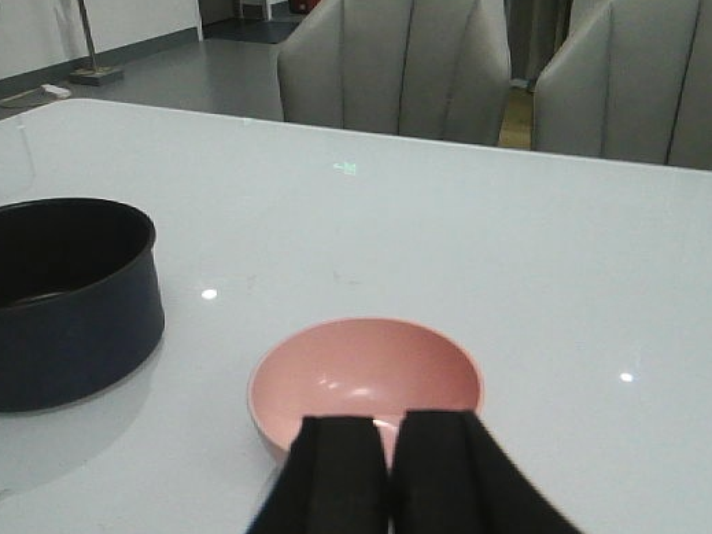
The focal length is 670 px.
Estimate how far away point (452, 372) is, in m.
0.415
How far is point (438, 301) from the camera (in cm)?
56.7
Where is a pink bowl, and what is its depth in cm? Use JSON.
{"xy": [365, 369], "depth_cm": 43.9}
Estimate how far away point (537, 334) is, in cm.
52.4
